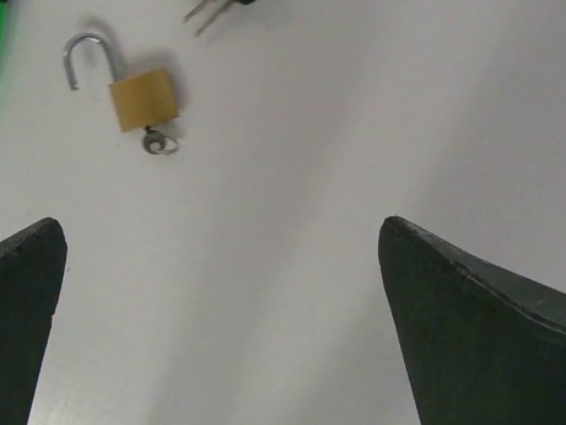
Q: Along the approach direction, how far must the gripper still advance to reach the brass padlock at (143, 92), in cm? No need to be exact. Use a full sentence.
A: The brass padlock at (143, 92) lies ahead of the gripper tips, along the gripper axis, by 16 cm.
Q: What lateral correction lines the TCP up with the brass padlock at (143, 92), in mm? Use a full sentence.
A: Relative to the jaws, the side-to-side position of the brass padlock at (143, 92) is 47 mm left.
